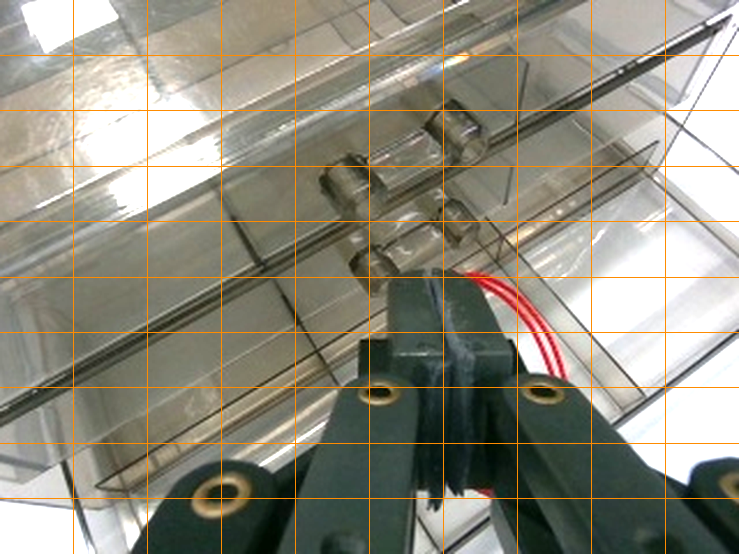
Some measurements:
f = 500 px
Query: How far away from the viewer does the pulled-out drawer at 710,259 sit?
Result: Close to 18.0 cm.
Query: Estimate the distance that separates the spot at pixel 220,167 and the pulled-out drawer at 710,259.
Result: That's roughly 17.9 cm.
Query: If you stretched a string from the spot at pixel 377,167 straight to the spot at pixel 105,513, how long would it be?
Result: ~14.2 cm
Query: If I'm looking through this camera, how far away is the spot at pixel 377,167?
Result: That's 10.2 cm.
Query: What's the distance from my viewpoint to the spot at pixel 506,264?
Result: About 18.5 cm from the camera.
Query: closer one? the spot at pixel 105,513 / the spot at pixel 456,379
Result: The spot at pixel 456,379 is the nearer one.
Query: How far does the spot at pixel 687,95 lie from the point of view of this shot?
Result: The depth is 16.6 cm.
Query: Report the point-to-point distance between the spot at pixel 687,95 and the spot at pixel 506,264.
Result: ~8.3 cm
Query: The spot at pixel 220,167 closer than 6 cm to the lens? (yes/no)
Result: No
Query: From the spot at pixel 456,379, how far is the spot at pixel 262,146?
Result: About 5.2 cm.
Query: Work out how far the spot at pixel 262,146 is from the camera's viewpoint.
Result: Looks like 8.9 cm.
